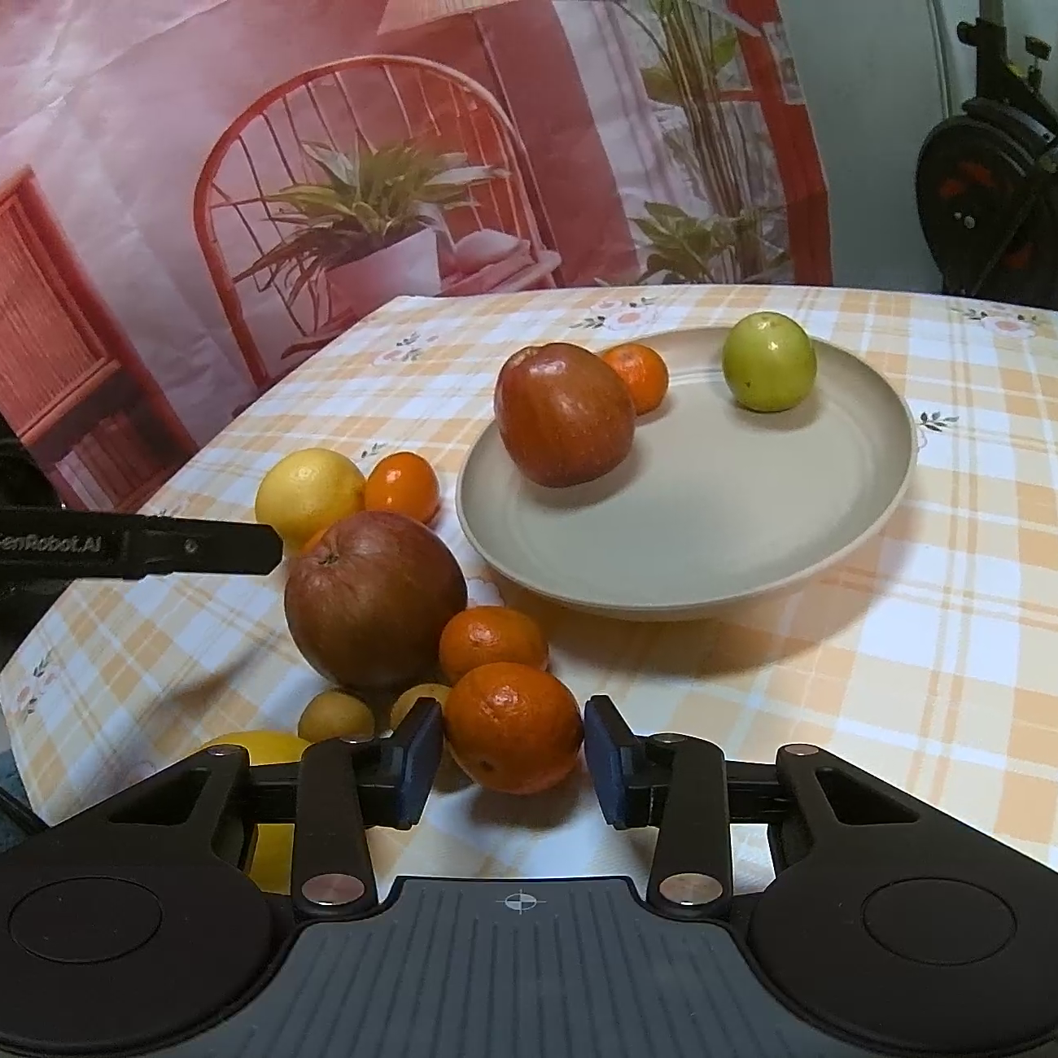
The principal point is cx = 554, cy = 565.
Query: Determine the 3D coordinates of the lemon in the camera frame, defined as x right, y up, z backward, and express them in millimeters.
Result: (-97, 36, -277)
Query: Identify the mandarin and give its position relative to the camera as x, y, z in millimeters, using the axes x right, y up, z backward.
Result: (0, -35, -133)
